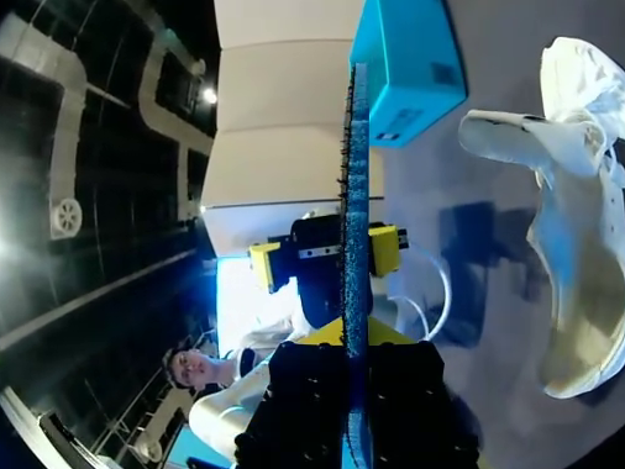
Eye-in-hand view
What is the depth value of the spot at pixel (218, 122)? 207 centimeters
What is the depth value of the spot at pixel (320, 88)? 194 centimeters
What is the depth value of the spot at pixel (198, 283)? 547 centimeters
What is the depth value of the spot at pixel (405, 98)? 36 centimeters
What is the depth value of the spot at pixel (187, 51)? 386 centimeters
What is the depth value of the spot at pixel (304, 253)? 23 centimeters
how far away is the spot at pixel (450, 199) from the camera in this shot 44 centimeters
